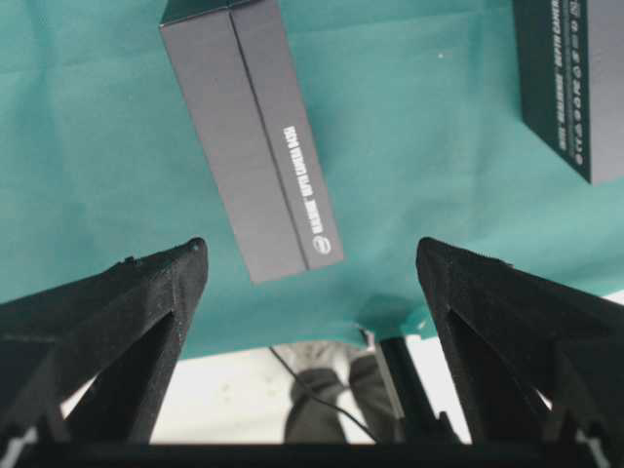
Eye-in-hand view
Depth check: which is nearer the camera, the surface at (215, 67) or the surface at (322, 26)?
The closer one is the surface at (215, 67).
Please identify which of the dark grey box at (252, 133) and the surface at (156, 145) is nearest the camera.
The dark grey box at (252, 133).
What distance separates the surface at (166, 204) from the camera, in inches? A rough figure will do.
Somewhere near 16 inches.
